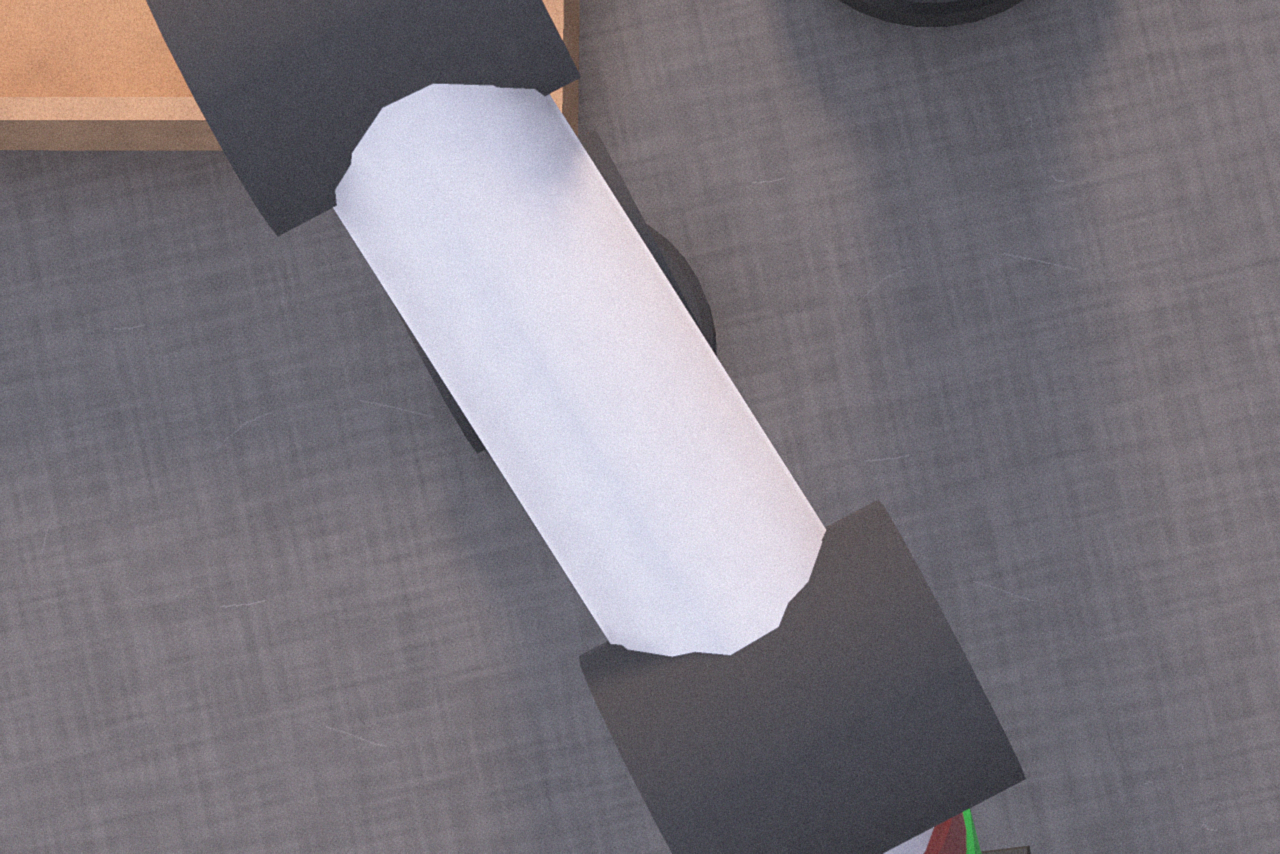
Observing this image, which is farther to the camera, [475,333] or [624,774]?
[624,774]

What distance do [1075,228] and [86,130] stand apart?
1.307 ft

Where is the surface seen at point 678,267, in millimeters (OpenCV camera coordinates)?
(15, -63, 1709)

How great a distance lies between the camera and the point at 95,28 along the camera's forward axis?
5.798 ft

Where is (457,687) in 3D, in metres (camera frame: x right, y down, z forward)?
(-0.073, 0.105, 1.734)

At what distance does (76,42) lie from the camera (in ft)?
5.798

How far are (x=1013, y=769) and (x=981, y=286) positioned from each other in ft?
2.012

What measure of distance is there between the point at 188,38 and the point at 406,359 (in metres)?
0.636

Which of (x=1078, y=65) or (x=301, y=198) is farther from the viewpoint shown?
(x=1078, y=65)

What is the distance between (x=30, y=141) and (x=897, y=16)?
35.4 centimetres

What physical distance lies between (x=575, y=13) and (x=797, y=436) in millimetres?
193

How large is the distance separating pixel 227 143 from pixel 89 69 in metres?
0.661

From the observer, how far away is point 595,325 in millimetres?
1128

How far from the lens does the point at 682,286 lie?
5.605ft

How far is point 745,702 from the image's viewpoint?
112.2 cm

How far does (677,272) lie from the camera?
5.607 ft

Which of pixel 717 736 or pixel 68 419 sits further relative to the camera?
pixel 68 419

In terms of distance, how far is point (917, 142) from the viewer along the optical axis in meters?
1.743

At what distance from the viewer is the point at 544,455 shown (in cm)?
113.4

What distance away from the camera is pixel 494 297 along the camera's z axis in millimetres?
1128

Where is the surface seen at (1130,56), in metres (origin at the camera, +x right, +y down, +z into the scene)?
(0.198, -0.150, 1.740)
